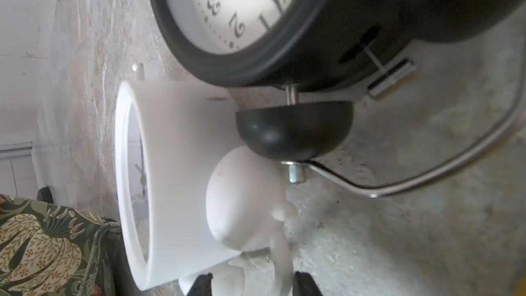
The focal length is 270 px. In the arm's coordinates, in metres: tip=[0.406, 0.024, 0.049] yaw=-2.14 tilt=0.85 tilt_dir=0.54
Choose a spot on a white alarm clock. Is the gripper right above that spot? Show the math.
White alarm clock: pixel (180, 187)
Spot straight below the gripper: (271, 272)
Gap right in the image ≈ -0.021 m
Gap up in the image ≈ 0.031 m
Image right, in the arm's axes = (cos(yaw), sin(yaw)) = (cos(-2.14), sin(-2.14)) = (-0.539, -0.842)
Image up, in the arm's axes = (-sin(yaw), cos(yaw)) = (0.842, -0.539)
Move = gap right × image right + gap up × image up = -0.021 × (-0.539, -0.842) + 0.031 × (0.842, -0.539) = (0.037, 0.001) m
New position = tip + move = (0.406, 0.024) + (0.037, 0.001) = (0.443, 0.025) m
Distance to move = √(0.037² + 0.001²) = 0.037 m
Lined up (within 0.02 m)? 0.037 ≥ 0.02, so no
